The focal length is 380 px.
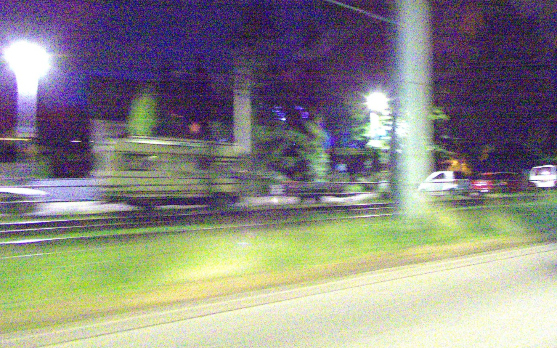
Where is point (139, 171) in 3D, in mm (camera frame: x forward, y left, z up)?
(13505, 4771, 105)

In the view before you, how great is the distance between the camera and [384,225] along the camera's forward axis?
19.9 ft

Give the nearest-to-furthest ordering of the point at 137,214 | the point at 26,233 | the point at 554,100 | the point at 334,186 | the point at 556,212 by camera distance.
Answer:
1. the point at 556,212
2. the point at 26,233
3. the point at 137,214
4. the point at 334,186
5. the point at 554,100

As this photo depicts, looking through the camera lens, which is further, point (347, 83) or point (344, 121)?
point (344, 121)

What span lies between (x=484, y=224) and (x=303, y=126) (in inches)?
788

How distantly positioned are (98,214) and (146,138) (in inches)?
133

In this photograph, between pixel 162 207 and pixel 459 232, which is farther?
pixel 162 207

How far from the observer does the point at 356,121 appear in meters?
32.1

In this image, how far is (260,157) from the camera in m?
22.2

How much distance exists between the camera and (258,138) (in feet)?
70.7

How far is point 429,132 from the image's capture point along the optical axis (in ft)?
90.6

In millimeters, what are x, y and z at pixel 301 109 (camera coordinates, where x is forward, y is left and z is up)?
(26575, -1637, 4394)

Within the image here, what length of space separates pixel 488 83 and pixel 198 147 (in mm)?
28347

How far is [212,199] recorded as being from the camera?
14.6 m

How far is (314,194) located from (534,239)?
10.7 m

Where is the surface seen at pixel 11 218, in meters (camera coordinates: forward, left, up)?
(10.29, 6.77, -1.07)

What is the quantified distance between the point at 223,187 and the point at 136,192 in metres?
3.16

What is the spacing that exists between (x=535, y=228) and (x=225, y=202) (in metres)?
10.4

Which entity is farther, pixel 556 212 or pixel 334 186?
pixel 334 186

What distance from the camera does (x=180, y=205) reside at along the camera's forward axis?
13853 mm

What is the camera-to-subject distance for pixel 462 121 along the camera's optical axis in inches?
1322

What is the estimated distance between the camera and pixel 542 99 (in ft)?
107

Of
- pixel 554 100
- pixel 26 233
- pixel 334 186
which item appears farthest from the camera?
pixel 554 100
